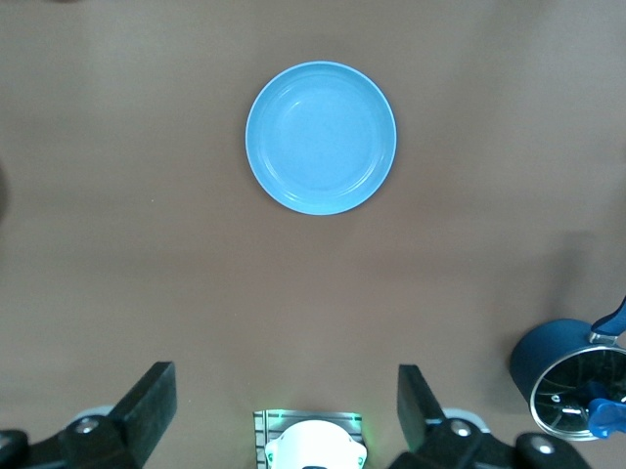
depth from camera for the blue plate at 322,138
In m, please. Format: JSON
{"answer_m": 0.516}

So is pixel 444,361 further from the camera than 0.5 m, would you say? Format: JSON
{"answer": true}

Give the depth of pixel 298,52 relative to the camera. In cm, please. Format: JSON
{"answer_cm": 48.5}

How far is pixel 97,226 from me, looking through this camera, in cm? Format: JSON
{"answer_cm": 57.2}

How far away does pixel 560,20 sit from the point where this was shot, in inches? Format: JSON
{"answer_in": 18.3}

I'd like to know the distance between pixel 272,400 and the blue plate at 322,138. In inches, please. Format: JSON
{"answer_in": 18.1}

